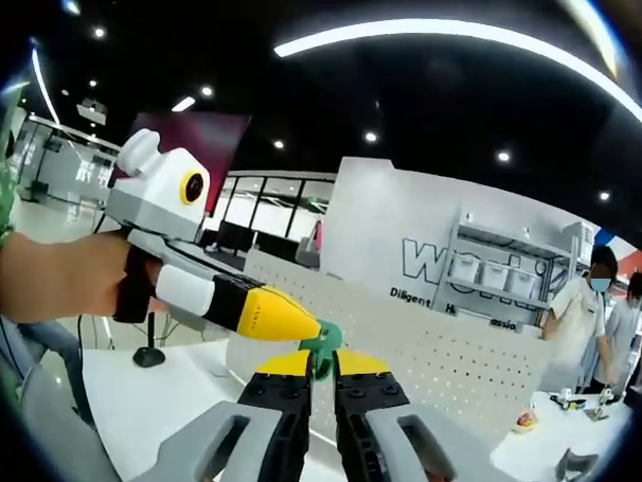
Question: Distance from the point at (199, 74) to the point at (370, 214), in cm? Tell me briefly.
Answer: Measured in 3D, the distance from the point at (370, 214) to the point at (199, 74) is 304.0 cm.

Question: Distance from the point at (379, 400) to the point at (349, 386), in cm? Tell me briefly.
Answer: Measured in 3D, the distance from the point at (349, 386) to the point at (379, 400) is 1.4 cm.

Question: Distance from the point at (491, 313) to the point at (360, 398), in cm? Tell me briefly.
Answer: Measured in 3D, the distance from the point at (360, 398) to the point at (491, 313) is 287.2 cm.

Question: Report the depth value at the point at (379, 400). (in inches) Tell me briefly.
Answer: The point at (379, 400) lies at roughly 2.3 in from the camera.

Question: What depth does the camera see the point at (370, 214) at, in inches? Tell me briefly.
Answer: The point at (370, 214) appears at a camera distance of 111.1 in.

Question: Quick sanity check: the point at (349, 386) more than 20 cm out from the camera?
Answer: No.

